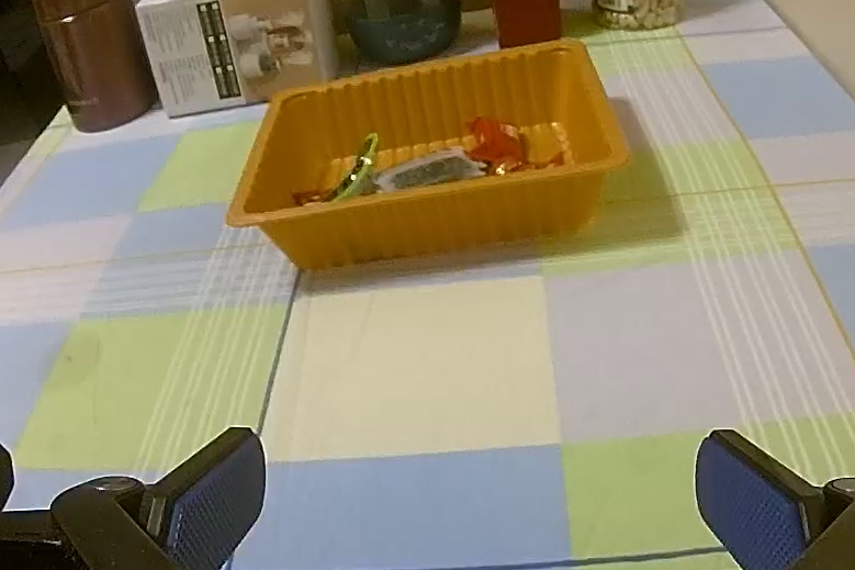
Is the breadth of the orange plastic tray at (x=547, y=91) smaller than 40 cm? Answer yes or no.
Yes.
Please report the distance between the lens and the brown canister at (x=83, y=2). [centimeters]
77.7 cm.
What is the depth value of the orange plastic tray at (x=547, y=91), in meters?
0.694 m.
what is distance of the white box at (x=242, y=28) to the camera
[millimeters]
790 mm.
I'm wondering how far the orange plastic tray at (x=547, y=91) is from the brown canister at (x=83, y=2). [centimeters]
50.3 cm.
